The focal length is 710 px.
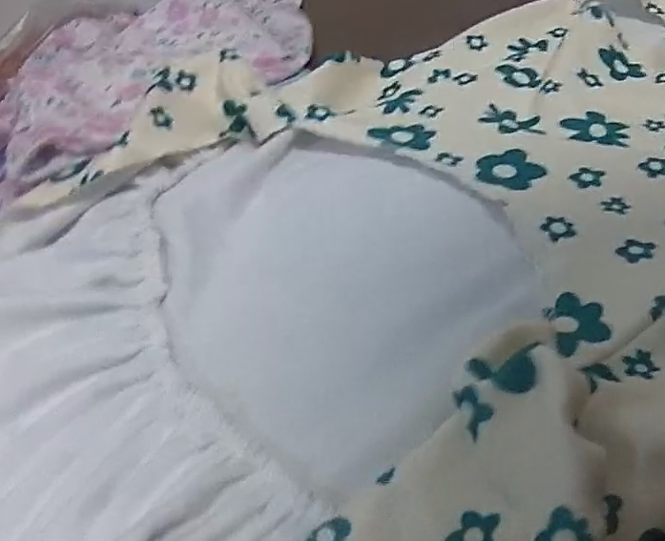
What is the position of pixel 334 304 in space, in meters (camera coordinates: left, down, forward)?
(-0.001, 0.013, 0.262)

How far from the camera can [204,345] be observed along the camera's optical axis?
0.262 meters

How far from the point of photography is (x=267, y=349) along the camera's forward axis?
252mm

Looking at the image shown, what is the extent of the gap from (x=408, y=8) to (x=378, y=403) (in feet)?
1.331

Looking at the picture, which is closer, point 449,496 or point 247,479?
point 449,496

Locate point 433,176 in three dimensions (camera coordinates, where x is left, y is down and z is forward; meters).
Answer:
(-0.043, -0.042, 0.313)

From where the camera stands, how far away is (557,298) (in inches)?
9.12

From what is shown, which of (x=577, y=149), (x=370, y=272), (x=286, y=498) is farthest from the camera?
(x=577, y=149)

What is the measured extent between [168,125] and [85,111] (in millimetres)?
99

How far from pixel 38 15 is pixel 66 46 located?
0.093m

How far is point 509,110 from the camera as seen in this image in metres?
0.344

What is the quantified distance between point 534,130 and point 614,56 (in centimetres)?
9.3

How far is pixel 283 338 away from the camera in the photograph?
25.5 cm

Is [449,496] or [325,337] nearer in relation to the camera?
[449,496]

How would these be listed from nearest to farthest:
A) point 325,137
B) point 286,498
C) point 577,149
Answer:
point 286,498 → point 577,149 → point 325,137

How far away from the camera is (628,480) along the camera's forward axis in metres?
0.167

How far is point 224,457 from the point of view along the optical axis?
212 millimetres

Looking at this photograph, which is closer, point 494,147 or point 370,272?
point 370,272

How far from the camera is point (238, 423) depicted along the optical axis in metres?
0.226

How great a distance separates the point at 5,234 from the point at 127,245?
77 millimetres

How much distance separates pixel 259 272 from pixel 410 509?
0.481ft

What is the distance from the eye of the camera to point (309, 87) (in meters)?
0.368

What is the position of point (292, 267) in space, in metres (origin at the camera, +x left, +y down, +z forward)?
(0.016, -0.001, 0.285)
